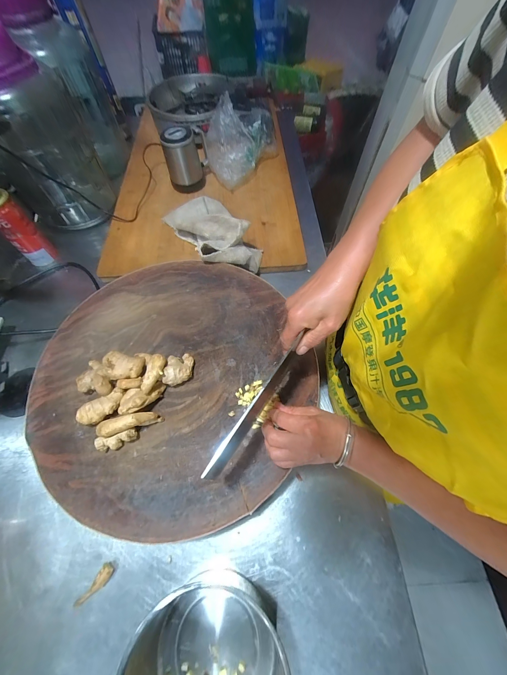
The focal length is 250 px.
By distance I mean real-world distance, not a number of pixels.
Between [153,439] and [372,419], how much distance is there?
0.304m

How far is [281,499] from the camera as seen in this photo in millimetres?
405

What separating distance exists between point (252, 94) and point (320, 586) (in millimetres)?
1189

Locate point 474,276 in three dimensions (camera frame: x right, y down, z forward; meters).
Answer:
(0.138, -0.038, 0.157)

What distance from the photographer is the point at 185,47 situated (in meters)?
1.651

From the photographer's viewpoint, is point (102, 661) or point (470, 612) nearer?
point (102, 661)

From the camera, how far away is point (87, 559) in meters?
0.374

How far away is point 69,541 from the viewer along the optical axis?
38.5cm

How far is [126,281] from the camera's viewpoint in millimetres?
507

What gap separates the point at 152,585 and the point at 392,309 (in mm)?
487

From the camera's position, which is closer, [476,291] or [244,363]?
[476,291]

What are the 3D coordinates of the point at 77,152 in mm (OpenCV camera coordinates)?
(-416, -437, 597)

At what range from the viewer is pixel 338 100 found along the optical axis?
5.343 ft

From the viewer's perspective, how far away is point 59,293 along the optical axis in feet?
1.979

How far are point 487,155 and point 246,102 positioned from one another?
87.4 cm

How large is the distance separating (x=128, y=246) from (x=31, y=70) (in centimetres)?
31.8

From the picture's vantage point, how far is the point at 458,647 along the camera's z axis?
0.872m

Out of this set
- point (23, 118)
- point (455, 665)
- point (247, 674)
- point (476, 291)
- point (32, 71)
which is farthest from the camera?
point (455, 665)

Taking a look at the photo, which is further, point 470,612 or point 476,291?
point 470,612

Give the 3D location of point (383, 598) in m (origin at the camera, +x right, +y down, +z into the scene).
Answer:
(0.178, 0.358, 0.346)

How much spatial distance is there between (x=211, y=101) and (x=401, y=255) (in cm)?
92.9

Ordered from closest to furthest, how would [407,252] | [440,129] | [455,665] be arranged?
[407,252], [440,129], [455,665]

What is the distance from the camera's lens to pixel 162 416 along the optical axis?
392mm
